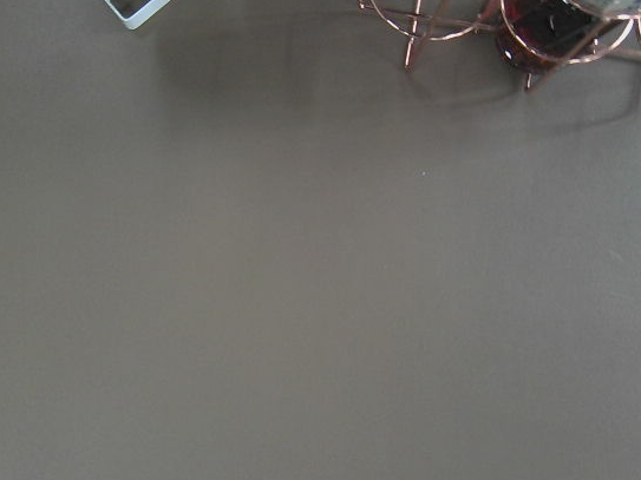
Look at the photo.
Could you check if the spot at (321, 229) is closer to the camera than 99 centimeters? (Y/N)
Y
What's the distance from my viewpoint to the spot at (432, 197)?
40.3 centimeters
the depth at the spot at (137, 258)?
39.3 centimeters
